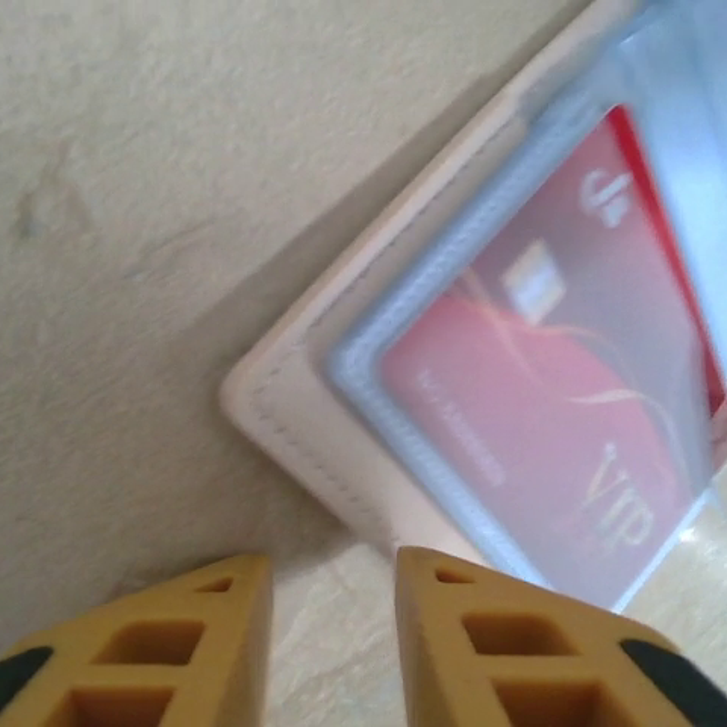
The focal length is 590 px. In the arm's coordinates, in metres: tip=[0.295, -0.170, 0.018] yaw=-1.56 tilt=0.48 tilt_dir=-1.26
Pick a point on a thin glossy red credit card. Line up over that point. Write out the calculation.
Thin glossy red credit card: at (550, 374)
Going straight down, the gripper lands at: (316, 558)
Error right in the picture: about 0.037 m
Error up in the picture: about 0.030 m
Picture right, in the arm's axes = (cos(yaw), sin(yaw)) = (cos(-1.56), sin(-1.56)) = (0.011, -1.000)
Picture up, in the arm's axes = (-sin(yaw), cos(yaw)) = (1.000, 0.011)
Move = error right * picture right + error up * picture up = 0.037 * (0.011, -1.000) + 0.030 * (1.000, 0.011) = (0.030, -0.037) m
Goal = tip + move = (0.295, -0.170) + (0.030, -0.037) = (0.325, -0.207) m
Length of the move = sqrt(0.030^2 + (-0.037)^2) = 0.048 m
Lined up before moving (within 0.02 m)? 0.048 >= 0.02, so no
